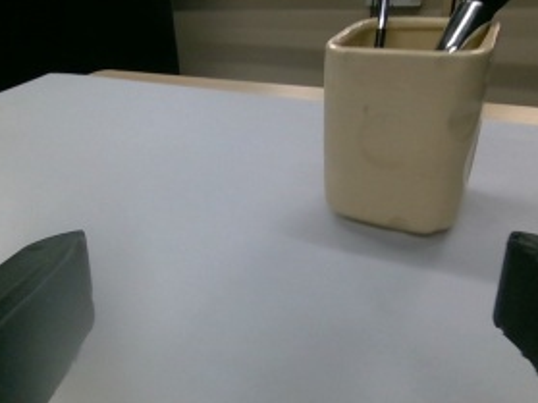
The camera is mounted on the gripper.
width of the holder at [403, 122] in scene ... 7.8cm
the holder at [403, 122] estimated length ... 13.1cm
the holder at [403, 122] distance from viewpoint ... 21.3cm
